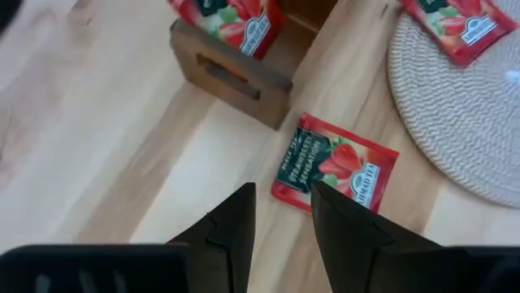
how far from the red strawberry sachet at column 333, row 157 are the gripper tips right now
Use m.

0.086 m in a straight line.

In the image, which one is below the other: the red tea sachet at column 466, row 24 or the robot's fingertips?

The robot's fingertips appear below the red tea sachet at column 466, row 24 in the image.

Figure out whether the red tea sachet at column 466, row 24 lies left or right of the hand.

That's right.

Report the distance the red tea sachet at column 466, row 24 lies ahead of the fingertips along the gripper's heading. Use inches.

5.0 in from the fingertips.

